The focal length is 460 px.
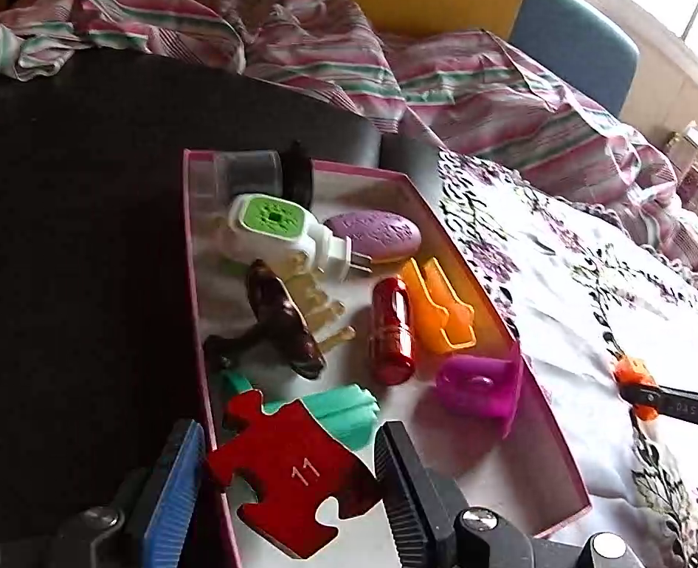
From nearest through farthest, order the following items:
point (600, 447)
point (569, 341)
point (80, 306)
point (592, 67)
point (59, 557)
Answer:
point (59, 557)
point (80, 306)
point (600, 447)
point (569, 341)
point (592, 67)

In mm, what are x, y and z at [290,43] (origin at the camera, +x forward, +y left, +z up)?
(679, 86, 402)

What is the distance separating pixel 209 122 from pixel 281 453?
1.280 feet

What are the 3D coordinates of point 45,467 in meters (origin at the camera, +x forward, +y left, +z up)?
(0.155, 0.132, -0.080)

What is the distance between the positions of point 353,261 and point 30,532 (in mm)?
231

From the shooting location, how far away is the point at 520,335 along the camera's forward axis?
1.111 feet

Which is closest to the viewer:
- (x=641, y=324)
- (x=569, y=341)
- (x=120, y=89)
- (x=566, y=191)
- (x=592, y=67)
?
(x=569, y=341)

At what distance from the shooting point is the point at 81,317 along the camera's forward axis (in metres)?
0.217

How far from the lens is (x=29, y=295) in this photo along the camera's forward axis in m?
0.212

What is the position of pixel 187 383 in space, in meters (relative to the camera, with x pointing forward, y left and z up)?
(0.216, 0.081, -0.050)

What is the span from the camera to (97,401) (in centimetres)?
18.9

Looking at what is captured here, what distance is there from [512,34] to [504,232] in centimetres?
74.3

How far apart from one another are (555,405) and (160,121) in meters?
0.422

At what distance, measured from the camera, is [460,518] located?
78 mm

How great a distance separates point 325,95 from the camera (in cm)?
60.6

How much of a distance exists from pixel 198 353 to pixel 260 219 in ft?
0.305

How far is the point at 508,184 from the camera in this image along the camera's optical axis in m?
0.556

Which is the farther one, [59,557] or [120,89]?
[120,89]

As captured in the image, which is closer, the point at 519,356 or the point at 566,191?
the point at 519,356

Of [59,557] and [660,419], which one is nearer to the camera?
[59,557]

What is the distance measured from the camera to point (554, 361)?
336 millimetres

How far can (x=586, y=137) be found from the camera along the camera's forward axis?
68.4cm

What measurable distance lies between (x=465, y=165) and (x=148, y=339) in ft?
1.461
